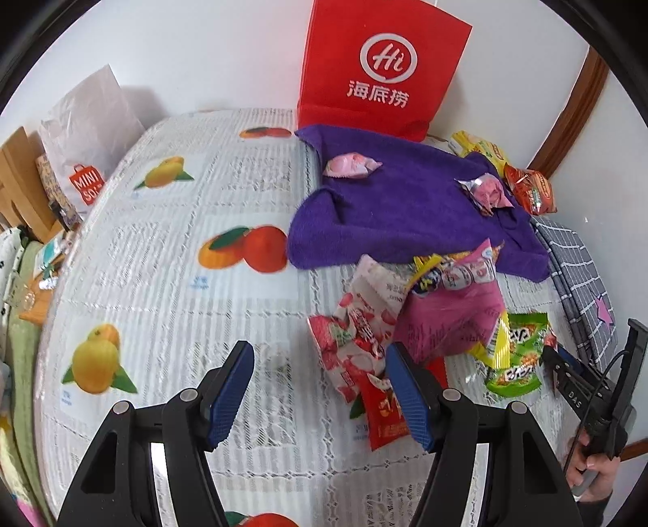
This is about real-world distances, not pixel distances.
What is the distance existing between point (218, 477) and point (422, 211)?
1.081 feet

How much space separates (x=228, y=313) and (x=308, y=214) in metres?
0.101

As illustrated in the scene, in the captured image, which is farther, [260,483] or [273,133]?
[273,133]

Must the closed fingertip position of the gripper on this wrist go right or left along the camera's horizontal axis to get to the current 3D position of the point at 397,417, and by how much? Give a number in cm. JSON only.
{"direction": "right", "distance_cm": 5.2}

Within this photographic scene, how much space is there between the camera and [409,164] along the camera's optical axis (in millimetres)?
329

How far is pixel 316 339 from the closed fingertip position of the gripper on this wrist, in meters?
0.029

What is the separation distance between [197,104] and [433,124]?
1.629 feet

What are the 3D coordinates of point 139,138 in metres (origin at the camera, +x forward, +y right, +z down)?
(0.318, -0.339, -0.268)

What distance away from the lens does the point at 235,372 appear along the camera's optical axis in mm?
89

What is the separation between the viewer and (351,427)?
0.487 feet

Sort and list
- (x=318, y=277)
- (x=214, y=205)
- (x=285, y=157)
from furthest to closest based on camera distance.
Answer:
(x=285, y=157) > (x=214, y=205) > (x=318, y=277)

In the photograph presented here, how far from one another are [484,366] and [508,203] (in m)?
0.252

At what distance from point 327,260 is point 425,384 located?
14.7 centimetres

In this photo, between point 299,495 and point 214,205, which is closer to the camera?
point 299,495

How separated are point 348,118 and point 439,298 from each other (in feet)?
1.043

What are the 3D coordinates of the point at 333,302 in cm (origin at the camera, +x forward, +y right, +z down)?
(20.1, 1.1, 1.7)

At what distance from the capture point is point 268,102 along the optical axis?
381 millimetres

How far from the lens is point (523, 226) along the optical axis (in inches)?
10.99

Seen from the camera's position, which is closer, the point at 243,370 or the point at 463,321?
the point at 243,370

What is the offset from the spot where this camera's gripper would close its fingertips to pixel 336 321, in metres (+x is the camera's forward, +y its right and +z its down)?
(0.046, 0.012, -0.006)

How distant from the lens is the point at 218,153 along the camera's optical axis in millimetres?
287

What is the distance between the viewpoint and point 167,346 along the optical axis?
15.8 centimetres

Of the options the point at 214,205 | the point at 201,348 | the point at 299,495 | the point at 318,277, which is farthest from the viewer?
the point at 214,205

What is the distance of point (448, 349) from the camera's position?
0.558 ft

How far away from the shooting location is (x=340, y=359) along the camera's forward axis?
164 mm

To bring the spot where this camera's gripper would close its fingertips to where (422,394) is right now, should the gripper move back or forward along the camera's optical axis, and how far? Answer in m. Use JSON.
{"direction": "back", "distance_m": 0.057}

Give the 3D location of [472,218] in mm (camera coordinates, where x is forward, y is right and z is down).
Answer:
(294, 214, -88)
